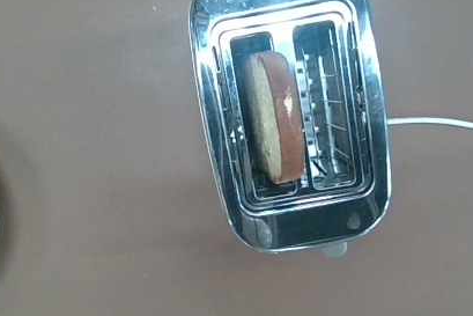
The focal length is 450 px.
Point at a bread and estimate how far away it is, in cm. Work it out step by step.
Location: (272, 94)
Edges: (265, 52), (286, 182)
Span in the image = sqrt((286 - 265)^2 + (182 - 52)^2) = 132 px
Actual span: about 10.0 cm
Distance = focal length * actual span / span in the image = 450 * 10.0 / 132 = 34.1 cm
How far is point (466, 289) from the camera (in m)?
0.601
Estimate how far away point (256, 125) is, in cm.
38.8
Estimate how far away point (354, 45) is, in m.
0.367
